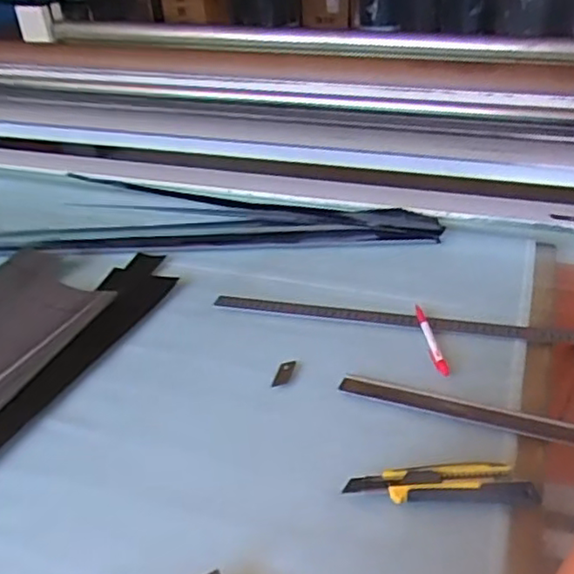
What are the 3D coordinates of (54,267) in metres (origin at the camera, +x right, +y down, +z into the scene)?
(-0.336, -0.027, 0.981)

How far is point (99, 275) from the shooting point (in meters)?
0.980

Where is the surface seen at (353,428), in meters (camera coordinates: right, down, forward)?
(0.067, 0.142, 0.643)

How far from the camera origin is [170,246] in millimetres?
1031

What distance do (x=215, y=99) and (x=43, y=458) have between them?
712 mm

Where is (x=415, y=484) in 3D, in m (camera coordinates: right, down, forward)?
(0.114, 0.174, 0.554)

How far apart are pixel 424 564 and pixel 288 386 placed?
25.8cm

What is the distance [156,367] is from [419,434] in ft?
1.047

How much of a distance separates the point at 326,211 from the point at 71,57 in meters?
0.636

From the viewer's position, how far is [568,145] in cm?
95.7

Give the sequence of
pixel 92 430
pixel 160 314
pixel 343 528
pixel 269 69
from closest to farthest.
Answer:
pixel 343 528 → pixel 92 430 → pixel 160 314 → pixel 269 69

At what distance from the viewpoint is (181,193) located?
1209 millimetres

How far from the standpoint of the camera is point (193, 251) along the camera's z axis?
1019mm

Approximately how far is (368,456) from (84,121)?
3.054 ft

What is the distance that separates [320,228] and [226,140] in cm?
26.3

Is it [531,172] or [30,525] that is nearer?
[30,525]

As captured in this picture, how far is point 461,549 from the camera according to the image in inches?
19.93

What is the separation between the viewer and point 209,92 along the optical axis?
1.158m

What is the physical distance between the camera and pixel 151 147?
129.5 cm

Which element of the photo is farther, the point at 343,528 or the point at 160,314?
the point at 160,314

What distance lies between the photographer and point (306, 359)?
74.7cm

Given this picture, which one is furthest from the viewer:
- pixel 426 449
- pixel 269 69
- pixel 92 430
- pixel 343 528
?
pixel 269 69
